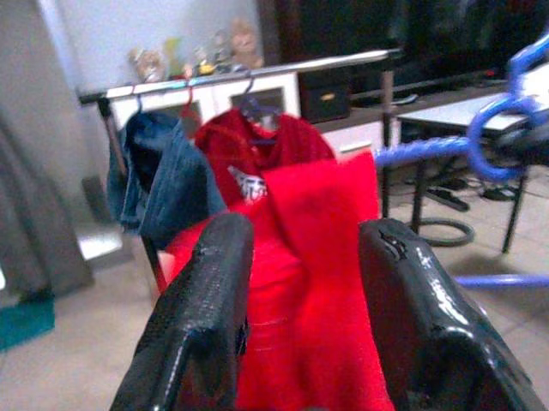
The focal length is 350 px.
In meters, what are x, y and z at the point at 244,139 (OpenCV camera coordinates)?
(-0.080, -0.156, 0.830)

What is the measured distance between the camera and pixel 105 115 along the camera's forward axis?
68.0 centimetres

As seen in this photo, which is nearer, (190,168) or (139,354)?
(139,354)

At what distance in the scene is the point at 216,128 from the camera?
2.734ft

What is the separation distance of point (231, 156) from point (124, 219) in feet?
0.940

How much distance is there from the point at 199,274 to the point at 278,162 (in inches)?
30.30

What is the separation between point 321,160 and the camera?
78.7 cm

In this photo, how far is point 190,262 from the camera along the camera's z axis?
69mm

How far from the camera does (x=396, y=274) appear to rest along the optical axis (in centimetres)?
7.3

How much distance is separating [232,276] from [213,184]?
627mm

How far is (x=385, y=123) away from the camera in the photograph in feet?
3.223

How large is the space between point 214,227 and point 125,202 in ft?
2.270

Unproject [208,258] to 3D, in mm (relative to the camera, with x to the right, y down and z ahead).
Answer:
(-14, 11, 70)

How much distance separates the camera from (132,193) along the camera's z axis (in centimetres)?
71.8

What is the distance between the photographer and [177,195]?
2.247ft

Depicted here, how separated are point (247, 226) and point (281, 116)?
2.393 feet

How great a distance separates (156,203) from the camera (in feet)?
2.211

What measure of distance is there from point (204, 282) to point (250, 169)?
0.791m

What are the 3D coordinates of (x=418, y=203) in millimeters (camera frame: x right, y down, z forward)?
(467, -4, 1154)
